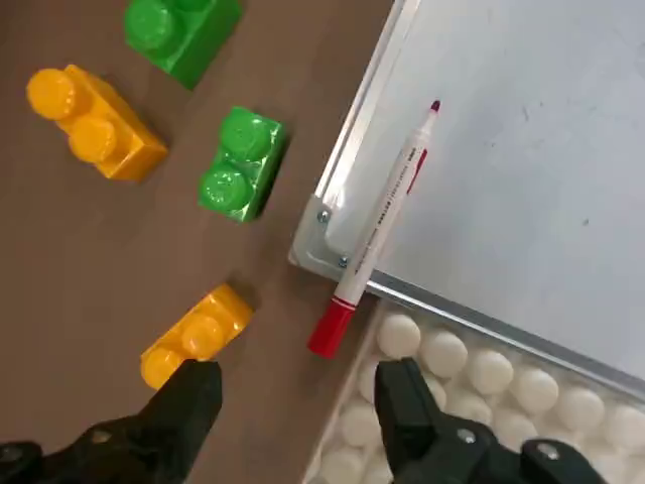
The scene depth at the pen near (380, 229) is 22.4 cm.
As the crow flies, the pen near (380, 229) to the green block near (239, 162) is 9.0 cm.
The distance between the lens and the green block near (239, 162) is 22.6 cm.
From the lens, point (460, 187) is about 24.1 cm away.
Seen from the camera, point (384, 292) lies at a depth of 24.2 cm.
A straight line from point (616, 212) to point (335, 170) would be 17.8 cm long.
The distance between the lens and point (116, 192) is 27.0 cm.
The scene depth at point (312, 128) is 26.2 cm.
